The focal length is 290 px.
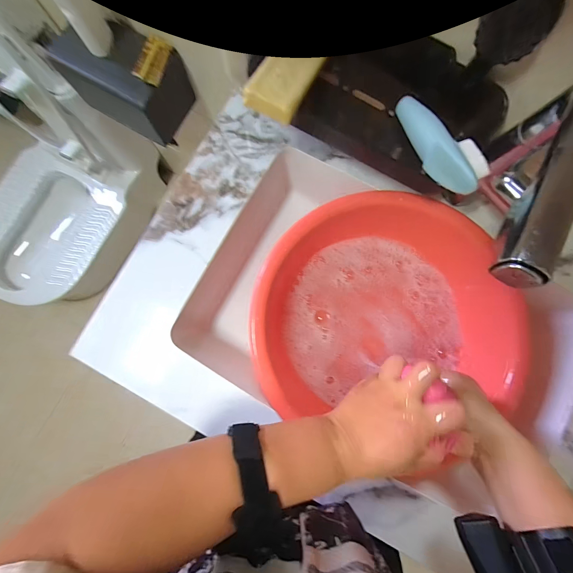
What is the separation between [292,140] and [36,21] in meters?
0.61

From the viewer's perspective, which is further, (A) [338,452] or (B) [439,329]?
(B) [439,329]

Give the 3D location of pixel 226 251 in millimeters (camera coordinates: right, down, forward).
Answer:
(-101, -59, 485)

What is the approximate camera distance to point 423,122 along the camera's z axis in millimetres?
318

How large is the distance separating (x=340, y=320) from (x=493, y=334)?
0.689 ft

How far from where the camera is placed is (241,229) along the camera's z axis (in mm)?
493

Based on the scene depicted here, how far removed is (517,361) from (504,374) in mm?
23

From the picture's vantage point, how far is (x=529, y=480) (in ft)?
0.88

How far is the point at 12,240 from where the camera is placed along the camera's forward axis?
39.67 inches

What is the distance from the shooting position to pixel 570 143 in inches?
8.34

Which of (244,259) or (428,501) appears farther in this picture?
(244,259)

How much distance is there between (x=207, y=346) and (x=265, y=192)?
0.27 metres

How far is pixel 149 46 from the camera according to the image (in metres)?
0.48

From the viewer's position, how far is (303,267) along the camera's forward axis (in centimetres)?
47.5

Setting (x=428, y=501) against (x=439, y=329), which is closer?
(x=428, y=501)

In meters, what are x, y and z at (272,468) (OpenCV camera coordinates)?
(-0.011, 0.139, 0.226)

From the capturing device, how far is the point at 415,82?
34.9 centimetres

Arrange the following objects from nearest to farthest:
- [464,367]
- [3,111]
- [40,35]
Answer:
[464,367]
[40,35]
[3,111]

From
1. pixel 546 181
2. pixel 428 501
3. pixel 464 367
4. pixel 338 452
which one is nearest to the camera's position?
pixel 546 181

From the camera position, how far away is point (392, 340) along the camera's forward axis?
47.1 centimetres

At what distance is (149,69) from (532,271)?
0.60 metres

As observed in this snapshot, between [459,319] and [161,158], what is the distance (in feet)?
3.53

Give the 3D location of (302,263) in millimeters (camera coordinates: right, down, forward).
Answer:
(25, -37, 472)
